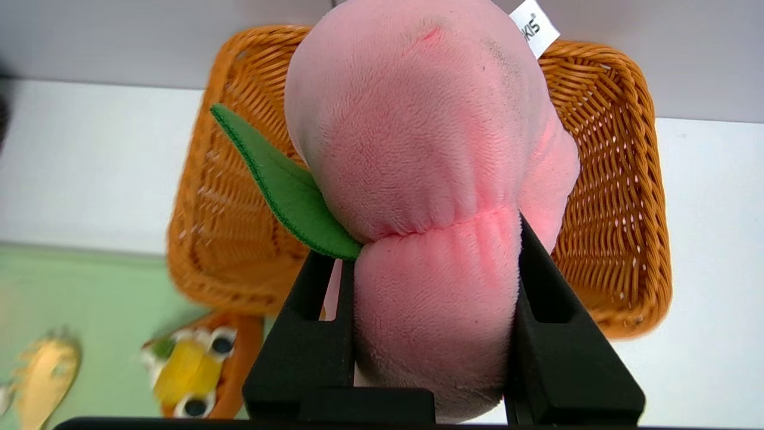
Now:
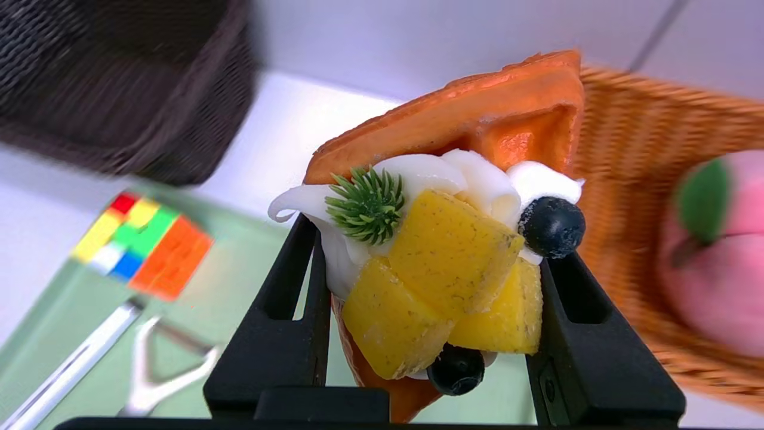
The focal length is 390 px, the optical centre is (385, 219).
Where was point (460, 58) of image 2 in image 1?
[183, 35]
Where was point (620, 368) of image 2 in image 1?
on the gripper
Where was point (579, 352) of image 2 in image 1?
on the gripper
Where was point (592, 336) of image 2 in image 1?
on the gripper
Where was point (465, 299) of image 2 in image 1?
moved
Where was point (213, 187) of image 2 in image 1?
out of view
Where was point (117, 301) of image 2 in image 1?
out of view
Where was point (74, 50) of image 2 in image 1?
out of view
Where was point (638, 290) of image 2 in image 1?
hidden
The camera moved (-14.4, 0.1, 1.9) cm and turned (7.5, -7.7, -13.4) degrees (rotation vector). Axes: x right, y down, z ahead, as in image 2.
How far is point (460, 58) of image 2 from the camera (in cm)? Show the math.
In image 1: (183, 35)
Lens distortion: small
With the camera's turn undone = (183, 35) rotated by (-7.5, 7.7, 13.4) degrees = (291, 70)
Shift in x = 291 - 460 = -169 px
Pixels from centre = 291 - 385 = -94 px
Depth = (focal length × move right - pixels from centre × move ahead) / shift = (390 × (-14.4) - (-94) × 1.9) / (-169) = (-5616 - (-178.6)) / (-169) = -5437.4 / (-169) = 32.2 cm
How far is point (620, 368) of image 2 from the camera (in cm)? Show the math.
In image 1: it moves with the camera, so can't triangulate
Depth ≈ 7.9 cm
